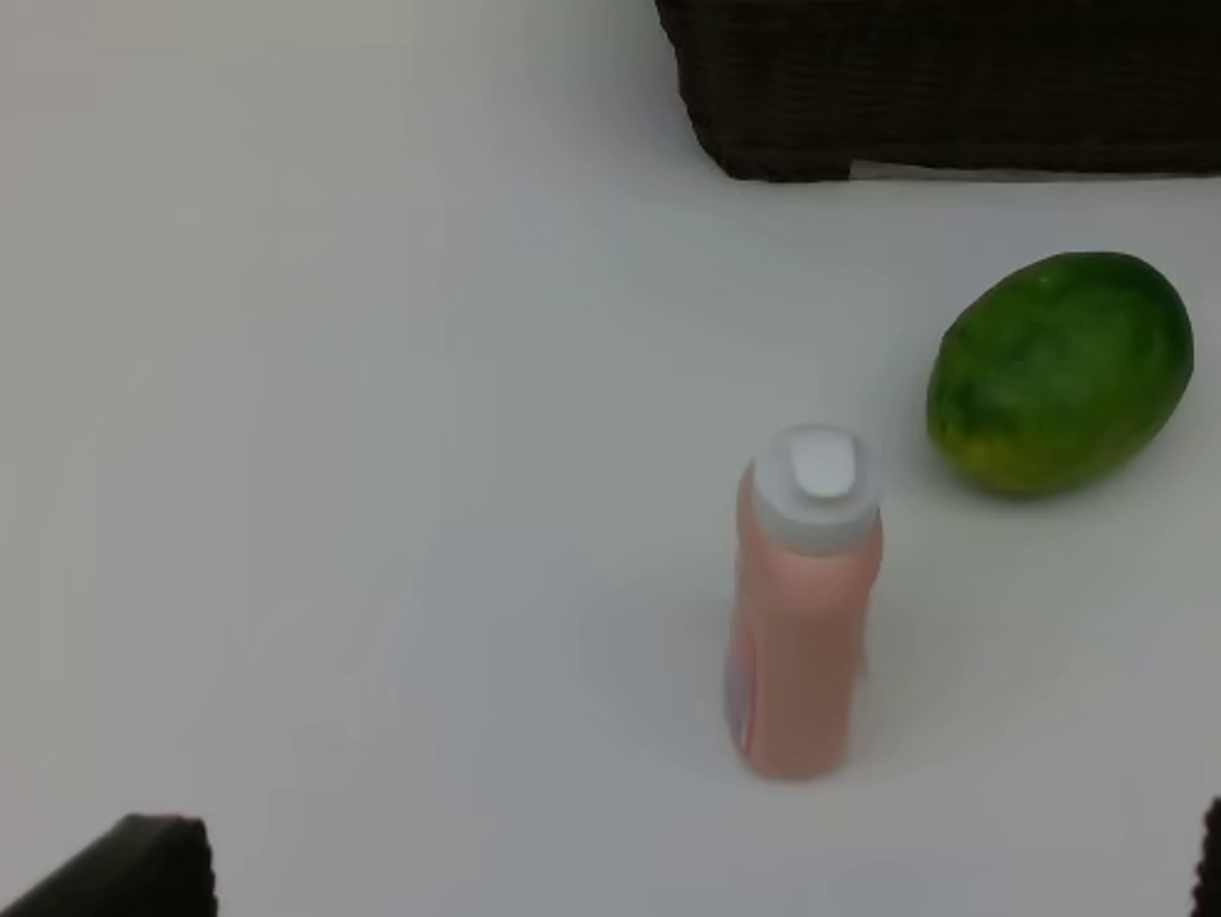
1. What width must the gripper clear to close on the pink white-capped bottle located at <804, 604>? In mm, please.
It measures about 31 millimetres.
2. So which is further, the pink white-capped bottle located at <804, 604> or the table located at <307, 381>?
The table, by depth.
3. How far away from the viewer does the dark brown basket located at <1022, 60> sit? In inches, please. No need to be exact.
I'd estimate 19 inches.
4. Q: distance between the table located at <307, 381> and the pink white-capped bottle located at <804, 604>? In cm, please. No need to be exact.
Around 22 centimetres.
